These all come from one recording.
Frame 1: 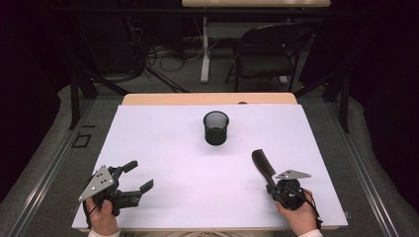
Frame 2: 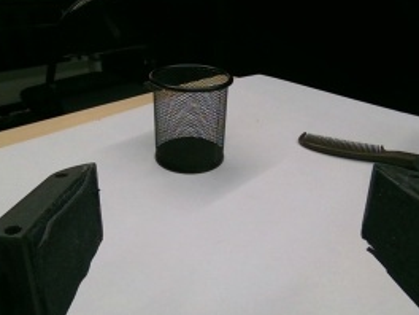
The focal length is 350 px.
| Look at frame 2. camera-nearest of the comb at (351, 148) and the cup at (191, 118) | the cup |
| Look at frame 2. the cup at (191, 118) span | 0.126 metres |
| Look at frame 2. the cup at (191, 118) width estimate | 0.077 metres |
